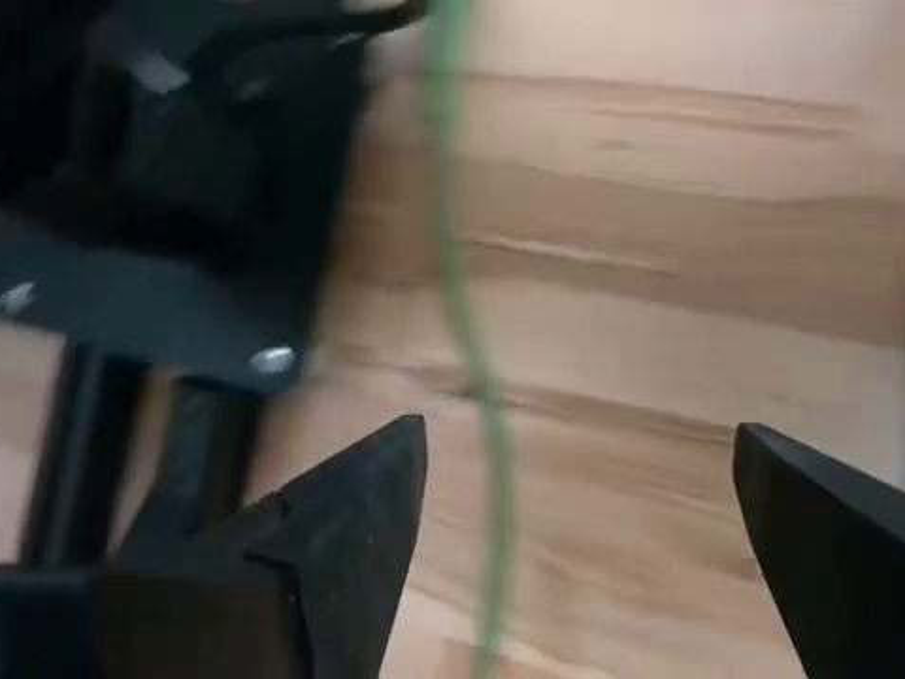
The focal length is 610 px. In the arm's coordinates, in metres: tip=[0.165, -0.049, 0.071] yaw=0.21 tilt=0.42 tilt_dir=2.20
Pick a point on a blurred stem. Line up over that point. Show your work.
Blurred stem: at (474, 357)
Spot straight below the gripper: (616, 413)
Gap right in the image ~ -0.046 m
Gap up in the image ~ 0.018 m
Image right, in the arm's axes = (cos(yaw), sin(yaw)) = (cos(0.21), sin(0.21)) = (0.978, 0.208)
Image up, in the arm's axes = (-sin(yaw), cos(yaw)) = (-0.208, 0.978)
Move = gap right * image right + gap up * image up = -0.046 * (0.978, 0.208) + 0.018 * (-0.208, 0.978) = (-0.049, 0.008) m
Goal = tip + move = (0.165, -0.049) + (-0.049, 0.008) = (0.116, -0.041) m
Distance to move = sqrt((-0.049)**2 + 0.008**2) = 0.050 m
Lined up already (within 0.02 m)? 0.050 >= 0.02, so no
